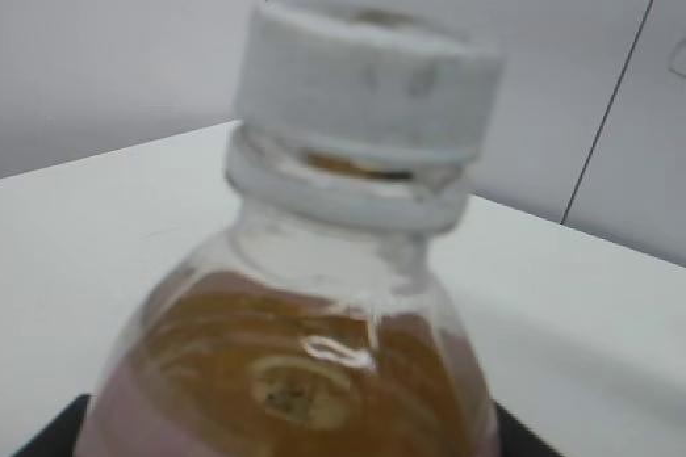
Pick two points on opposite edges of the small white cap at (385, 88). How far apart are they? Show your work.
True size ≈ 28.9 cm
Edges: (245, 57), (489, 112)
Size in the image = √((489 − 245)² + (112 − 57)²) = 250 px
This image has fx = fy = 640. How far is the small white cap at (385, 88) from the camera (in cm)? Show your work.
Depth = focal length × true size ÷ size in the image = 640 × 28.9 ÷ 250 = 74.0 cm
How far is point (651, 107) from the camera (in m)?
0.61
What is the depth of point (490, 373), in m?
0.41
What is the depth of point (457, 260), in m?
0.55
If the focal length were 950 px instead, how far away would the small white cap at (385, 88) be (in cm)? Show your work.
Depth = focal length × true size ÷ size in the image = 950 × 28.9 ÷ 250 = 109.8 cm
